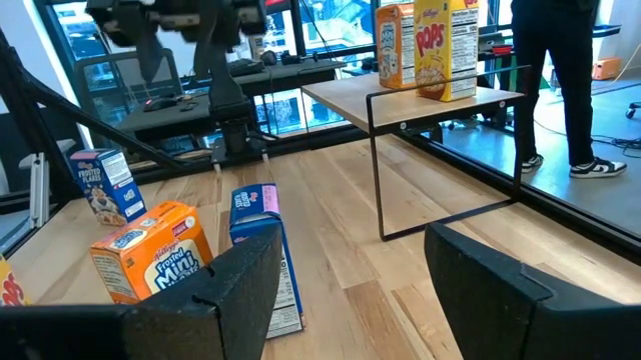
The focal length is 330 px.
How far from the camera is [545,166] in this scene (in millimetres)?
2413

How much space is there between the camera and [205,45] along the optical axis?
0.331 metres

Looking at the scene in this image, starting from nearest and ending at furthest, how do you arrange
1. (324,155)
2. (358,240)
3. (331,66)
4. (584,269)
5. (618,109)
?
1. (584,269)
2. (358,240)
3. (324,155)
4. (331,66)
5. (618,109)

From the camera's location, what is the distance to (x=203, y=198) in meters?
0.599

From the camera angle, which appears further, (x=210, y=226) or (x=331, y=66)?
(x=331, y=66)

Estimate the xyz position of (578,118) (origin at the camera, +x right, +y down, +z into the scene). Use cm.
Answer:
(147.3, -36.8, 190.0)

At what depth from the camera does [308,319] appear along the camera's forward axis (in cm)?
31.2

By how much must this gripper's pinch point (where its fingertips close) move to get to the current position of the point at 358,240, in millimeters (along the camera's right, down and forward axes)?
(28, 58, 310)

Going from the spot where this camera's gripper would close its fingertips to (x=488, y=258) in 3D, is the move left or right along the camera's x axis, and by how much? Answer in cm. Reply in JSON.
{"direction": "right", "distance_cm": 2.7}

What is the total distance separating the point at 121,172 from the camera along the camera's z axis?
516 mm

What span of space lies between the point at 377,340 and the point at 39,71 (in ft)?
13.346

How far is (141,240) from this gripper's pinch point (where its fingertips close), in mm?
206

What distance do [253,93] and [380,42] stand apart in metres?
0.671

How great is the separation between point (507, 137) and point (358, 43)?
178.9cm

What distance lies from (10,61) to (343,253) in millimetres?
675

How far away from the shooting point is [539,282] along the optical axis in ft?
0.213

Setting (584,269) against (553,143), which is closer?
(584,269)

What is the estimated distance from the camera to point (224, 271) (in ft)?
0.235

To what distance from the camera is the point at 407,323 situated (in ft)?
0.961

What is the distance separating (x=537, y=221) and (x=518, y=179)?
0.065m

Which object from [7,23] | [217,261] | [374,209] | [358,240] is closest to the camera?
[217,261]

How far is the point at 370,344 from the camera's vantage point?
0.279 m

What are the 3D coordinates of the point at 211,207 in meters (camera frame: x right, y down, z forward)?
(-0.201, 0.046, 0.564)

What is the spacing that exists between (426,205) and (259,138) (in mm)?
459

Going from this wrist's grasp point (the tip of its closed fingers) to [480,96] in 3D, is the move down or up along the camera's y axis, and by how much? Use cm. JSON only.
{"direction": "up", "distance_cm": 12.3}

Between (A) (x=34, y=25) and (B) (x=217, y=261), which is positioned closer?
(B) (x=217, y=261)

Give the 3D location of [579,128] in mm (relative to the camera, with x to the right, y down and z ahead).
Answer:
(1501, -314, 1928)
